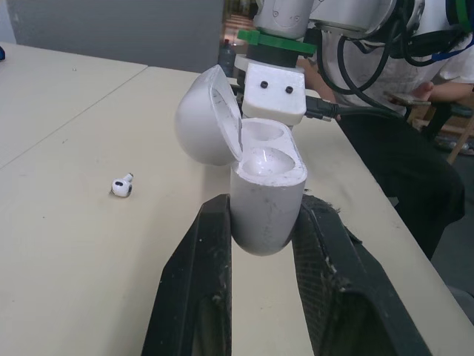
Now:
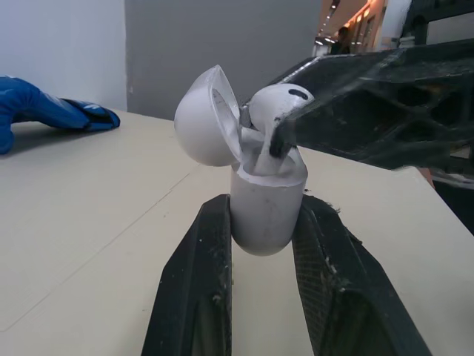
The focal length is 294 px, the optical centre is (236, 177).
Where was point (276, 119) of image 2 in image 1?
moved
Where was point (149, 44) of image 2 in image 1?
out of view
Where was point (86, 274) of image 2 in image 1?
out of view
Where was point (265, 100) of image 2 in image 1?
moved
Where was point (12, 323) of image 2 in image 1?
out of view
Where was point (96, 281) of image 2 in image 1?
out of view
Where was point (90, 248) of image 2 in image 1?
out of view
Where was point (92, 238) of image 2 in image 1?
out of view
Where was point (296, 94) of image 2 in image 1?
moved
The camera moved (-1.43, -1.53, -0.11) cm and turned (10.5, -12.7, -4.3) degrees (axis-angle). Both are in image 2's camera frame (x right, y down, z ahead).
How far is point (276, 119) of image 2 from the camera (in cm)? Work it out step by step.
Same point in image 1: it moved, so can't triangulate
Estimated depth ≈ 6.5 cm
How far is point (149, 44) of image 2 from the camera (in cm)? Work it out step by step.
Same point in image 1: out of view, so can't triangulate
Estimated depth ≈ 82.6 cm
